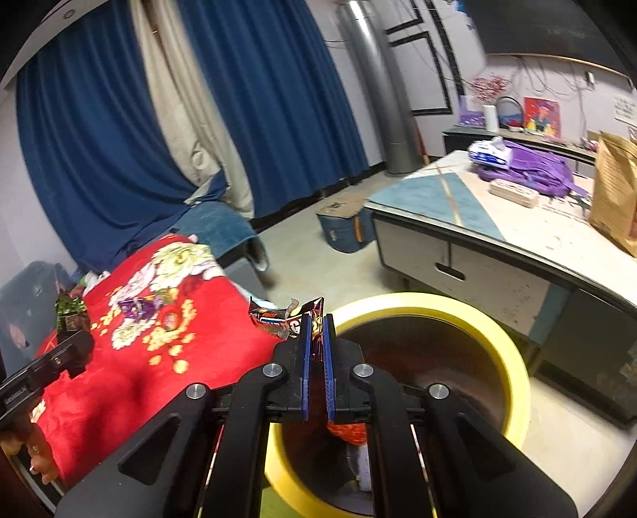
Q1. Quick one: depth of the crumpled candy wrapper @ [275, 319], in centimeters?
A1. Around 13.7cm.

Q2. Distance, the crumpled candy wrapper @ [275, 319] to the yellow-rimmed trash bin @ [514, 359], in centimeters?
A2. The distance is about 22.4cm.

Q3. In terms of depth, which comes first from the camera: the spot at [221, 408] or the spot at [192, 345]?
A3. Going with the spot at [221, 408].

Q4. Is distance camera to the yellow-rimmed trash bin @ [514, 359] smaller than 10cm?
A4. No.

Q5. Distance between the spot at [157, 309] and the spot at [392, 364] please
(Unit: centimeters)
A5. Close to 35.2cm.

Q6. Looking at this photo, is the spot at [248, 118] or the spot at [157, 309] farther from where the picture was taken?
A6. The spot at [248, 118] sits farther back.

